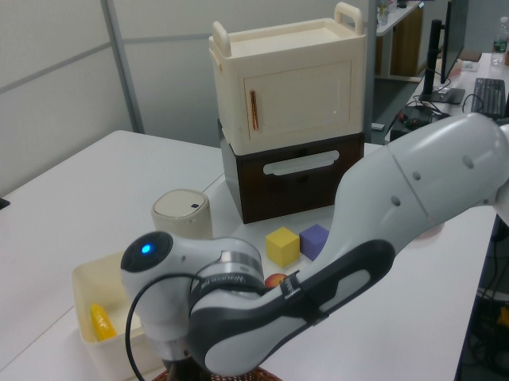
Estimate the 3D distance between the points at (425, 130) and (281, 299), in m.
0.243
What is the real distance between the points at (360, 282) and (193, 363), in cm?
30.1
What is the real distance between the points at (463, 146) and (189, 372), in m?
0.480
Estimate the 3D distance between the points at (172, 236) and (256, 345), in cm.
17.0
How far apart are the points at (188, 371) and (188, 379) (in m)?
0.019
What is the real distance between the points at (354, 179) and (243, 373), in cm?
25.4
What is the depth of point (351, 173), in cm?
55.9
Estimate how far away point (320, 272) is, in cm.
51.6
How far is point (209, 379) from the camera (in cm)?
80.4
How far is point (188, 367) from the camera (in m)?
0.691
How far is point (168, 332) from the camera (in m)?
0.631
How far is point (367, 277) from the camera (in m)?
0.521
